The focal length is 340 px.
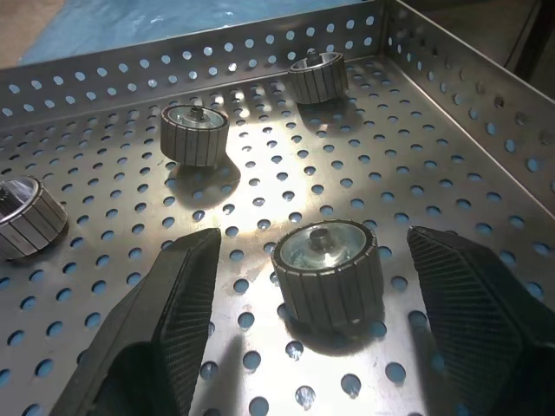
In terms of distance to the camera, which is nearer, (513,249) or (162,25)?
(513,249)

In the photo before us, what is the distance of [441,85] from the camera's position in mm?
200

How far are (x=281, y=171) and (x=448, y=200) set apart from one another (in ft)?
0.268

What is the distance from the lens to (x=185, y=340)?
7.2cm

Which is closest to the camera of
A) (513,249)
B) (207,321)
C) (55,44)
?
(207,321)

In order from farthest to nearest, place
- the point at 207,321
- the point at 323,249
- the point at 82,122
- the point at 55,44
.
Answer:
the point at 55,44
the point at 82,122
the point at 323,249
the point at 207,321

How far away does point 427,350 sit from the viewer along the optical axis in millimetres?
110

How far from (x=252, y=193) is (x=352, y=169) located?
5.3 centimetres

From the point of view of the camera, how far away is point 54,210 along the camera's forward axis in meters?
0.158

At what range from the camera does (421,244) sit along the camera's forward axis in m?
0.100

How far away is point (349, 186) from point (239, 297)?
76 millimetres

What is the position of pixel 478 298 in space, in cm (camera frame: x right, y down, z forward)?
(4.2, 1.8, 7.0)

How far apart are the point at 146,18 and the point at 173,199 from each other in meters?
0.312

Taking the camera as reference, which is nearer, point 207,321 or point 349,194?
point 207,321

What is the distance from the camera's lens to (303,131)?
8.00 inches

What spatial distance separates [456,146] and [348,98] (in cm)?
7.6

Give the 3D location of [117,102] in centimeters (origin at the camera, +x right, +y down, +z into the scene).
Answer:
(-11.4, -7.8, 24.3)

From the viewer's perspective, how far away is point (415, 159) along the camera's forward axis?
0.174 m

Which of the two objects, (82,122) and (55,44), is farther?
(55,44)

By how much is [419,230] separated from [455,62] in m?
0.134

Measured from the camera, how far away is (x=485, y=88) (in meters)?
0.168

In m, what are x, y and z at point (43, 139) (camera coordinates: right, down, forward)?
(-0.156, -0.049, 0.227)

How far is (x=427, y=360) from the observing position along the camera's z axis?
108 mm
